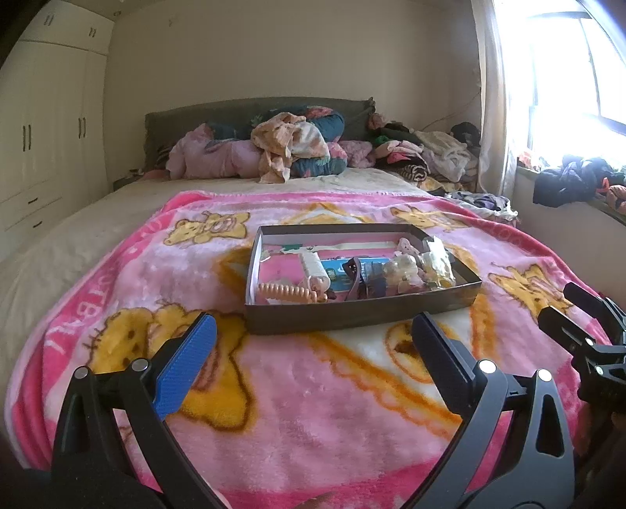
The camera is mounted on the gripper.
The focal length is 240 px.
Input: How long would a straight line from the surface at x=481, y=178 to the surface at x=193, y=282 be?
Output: 2.031 m
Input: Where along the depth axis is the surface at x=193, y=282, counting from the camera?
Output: 0.317 m
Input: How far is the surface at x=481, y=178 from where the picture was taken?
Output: 1.513 m
